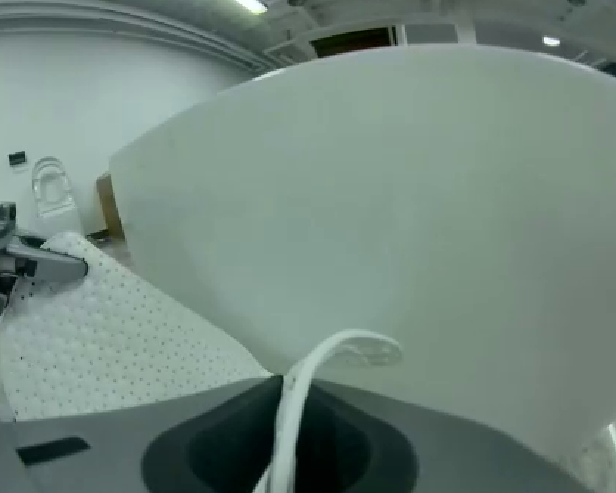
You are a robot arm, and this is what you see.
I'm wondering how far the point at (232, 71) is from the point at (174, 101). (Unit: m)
1.512

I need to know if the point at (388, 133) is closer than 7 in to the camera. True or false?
false

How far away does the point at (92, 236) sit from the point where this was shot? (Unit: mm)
1916

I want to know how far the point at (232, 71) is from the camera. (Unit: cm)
347.6

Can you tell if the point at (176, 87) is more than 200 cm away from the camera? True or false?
true

